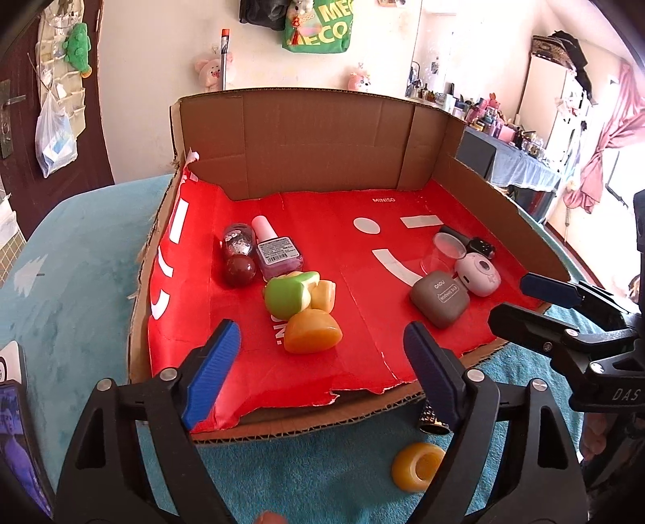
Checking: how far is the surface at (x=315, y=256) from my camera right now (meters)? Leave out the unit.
0.231
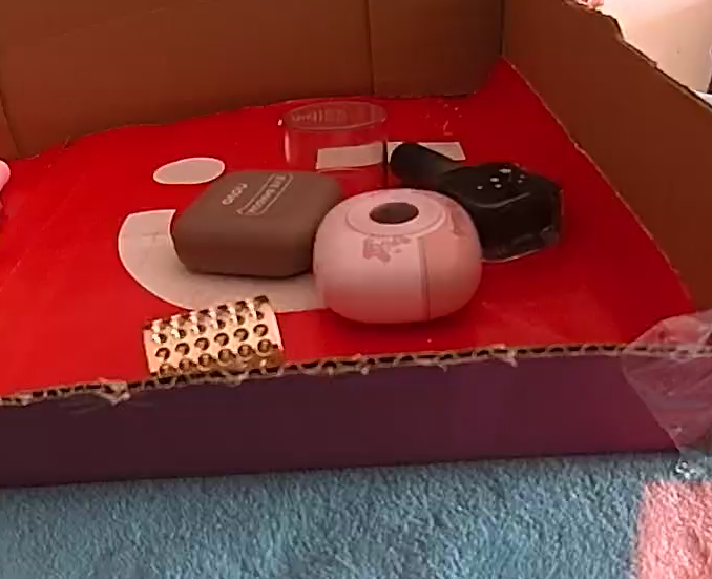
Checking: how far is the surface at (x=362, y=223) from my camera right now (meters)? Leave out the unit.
0.175
